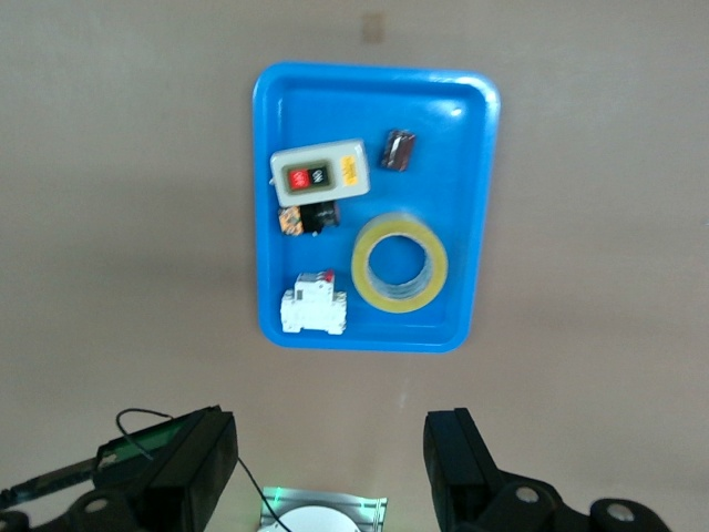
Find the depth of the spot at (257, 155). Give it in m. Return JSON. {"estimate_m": 0.476}
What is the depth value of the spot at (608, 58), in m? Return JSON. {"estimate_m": 0.467}
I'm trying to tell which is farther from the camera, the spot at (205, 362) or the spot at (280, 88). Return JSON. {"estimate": "spot at (205, 362)"}
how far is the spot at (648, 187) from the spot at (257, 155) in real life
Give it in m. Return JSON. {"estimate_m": 0.463}
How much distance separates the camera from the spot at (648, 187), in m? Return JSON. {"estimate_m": 0.511}
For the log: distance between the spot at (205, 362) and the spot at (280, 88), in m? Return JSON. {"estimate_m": 0.369}
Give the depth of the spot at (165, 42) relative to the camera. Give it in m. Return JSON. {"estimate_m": 0.463}
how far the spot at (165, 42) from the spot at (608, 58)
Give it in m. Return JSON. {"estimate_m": 0.485}
